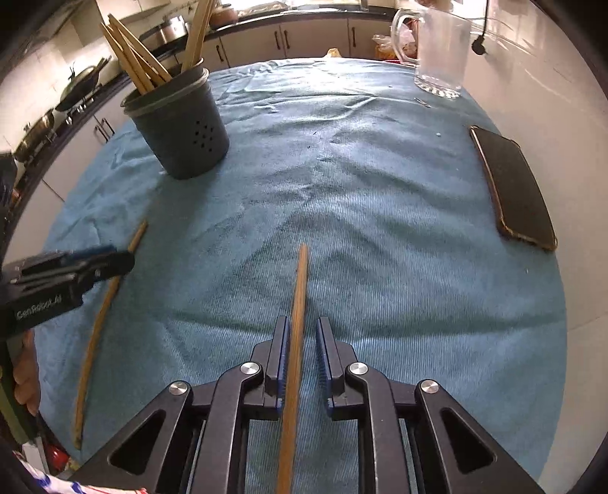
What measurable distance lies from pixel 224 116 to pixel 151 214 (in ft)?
0.543

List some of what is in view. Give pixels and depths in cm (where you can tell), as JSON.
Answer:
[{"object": "clear glass mug", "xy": [436, 49]}, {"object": "dark grey utensil holder", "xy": [182, 129], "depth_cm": 15.3}, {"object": "dark phone", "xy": [516, 189]}]

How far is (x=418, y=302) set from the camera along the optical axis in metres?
0.126

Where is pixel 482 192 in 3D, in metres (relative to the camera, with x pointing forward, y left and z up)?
(0.155, -0.165, 0.063)

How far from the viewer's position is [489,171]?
158 mm

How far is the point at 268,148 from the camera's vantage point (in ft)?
0.670

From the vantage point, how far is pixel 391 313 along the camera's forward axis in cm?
12.6

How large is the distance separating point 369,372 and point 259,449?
8.4cm

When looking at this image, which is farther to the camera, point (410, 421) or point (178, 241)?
point (178, 241)

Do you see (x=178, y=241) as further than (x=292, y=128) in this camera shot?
No

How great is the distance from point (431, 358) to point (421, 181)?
13.6cm

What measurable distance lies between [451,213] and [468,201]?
2.7 cm

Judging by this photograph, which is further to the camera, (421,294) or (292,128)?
(292,128)

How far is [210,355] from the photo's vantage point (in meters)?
0.128

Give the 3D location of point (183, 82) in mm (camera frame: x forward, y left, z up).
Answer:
(121, 88, 137)

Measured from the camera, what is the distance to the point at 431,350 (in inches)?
4.42

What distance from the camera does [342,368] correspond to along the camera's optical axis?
0.270 feet

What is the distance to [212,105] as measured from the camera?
165 mm
